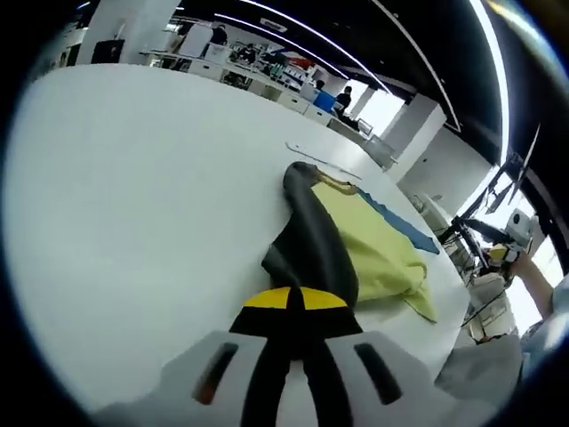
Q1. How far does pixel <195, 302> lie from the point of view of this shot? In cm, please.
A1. Estimated at 12.1cm.

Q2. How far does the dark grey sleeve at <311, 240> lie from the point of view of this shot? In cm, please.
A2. Estimated at 20.2cm.

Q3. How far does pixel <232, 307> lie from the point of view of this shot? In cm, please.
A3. Estimated at 13.5cm.

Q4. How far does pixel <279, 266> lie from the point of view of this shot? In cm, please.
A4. Estimated at 17.9cm.

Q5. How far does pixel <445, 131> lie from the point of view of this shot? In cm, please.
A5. Estimated at 370.0cm.

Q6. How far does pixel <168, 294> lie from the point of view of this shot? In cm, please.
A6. Estimated at 11.2cm.

